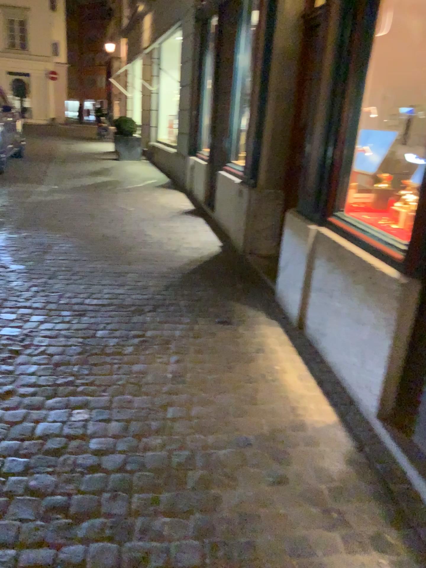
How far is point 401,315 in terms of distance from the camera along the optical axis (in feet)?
6.72

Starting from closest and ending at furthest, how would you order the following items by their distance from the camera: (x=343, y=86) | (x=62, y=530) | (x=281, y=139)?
(x=62, y=530), (x=343, y=86), (x=281, y=139)

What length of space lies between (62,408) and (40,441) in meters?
0.24

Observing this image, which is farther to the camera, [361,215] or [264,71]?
[264,71]

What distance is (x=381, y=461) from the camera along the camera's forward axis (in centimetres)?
200

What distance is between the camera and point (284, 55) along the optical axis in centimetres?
420

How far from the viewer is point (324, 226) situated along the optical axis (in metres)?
3.01

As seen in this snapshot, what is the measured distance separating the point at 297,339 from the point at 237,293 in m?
0.83

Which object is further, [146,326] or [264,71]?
[264,71]

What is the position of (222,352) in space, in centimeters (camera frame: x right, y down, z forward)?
(6, 46, 286)

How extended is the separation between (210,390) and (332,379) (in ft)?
2.34

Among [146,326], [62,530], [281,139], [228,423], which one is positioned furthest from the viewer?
[281,139]

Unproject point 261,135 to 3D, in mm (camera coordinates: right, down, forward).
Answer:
(479, -1372, 4531)

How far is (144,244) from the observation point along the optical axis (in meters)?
4.90

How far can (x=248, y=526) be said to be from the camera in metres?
1.66

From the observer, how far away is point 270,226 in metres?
4.62

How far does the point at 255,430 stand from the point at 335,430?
14.8 inches

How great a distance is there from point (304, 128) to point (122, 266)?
2096mm

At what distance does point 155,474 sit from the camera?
186 centimetres

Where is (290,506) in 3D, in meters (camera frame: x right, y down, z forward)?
(0.29, 0.85, 1.76)

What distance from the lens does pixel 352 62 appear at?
2705mm

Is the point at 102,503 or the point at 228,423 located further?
the point at 228,423

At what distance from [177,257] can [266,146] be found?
1.36 meters
